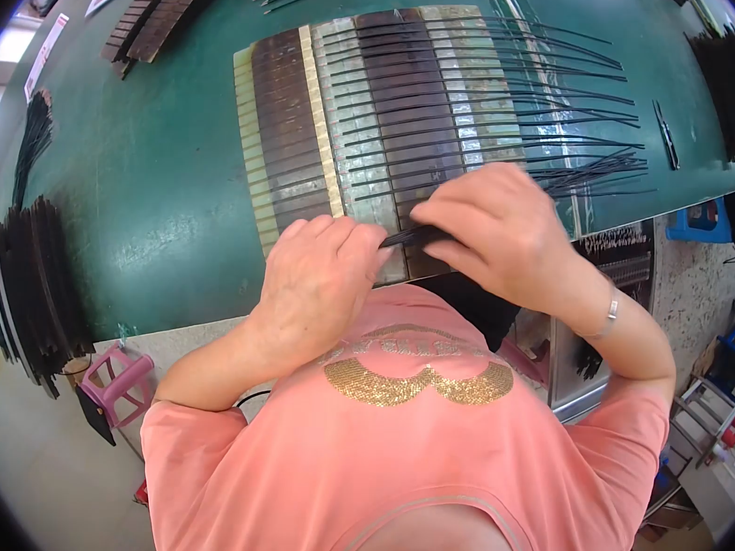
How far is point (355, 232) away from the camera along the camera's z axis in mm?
190

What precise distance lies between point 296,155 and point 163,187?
17.4 centimetres

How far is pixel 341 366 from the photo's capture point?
216 mm

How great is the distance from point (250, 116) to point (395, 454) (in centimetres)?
30.7

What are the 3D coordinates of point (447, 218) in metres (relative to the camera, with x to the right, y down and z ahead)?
(0.049, -0.035, 0.171)

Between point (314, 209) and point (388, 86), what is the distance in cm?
13.2

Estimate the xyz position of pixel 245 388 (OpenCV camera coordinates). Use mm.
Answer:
(-108, 100, 225)

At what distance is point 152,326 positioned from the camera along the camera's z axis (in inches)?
12.02

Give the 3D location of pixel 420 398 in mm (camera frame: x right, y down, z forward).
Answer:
(37, 89, 192)

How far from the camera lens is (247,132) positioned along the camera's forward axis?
234 mm

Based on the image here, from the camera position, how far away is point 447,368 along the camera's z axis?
0.704ft

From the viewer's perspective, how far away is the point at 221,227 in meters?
0.265

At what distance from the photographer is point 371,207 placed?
24.8cm

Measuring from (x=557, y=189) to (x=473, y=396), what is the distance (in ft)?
0.694

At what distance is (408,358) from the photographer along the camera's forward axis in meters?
0.223

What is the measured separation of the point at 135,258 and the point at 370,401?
33.5cm

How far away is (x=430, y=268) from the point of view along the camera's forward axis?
0.265 meters

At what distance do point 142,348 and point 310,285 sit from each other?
5.230 ft
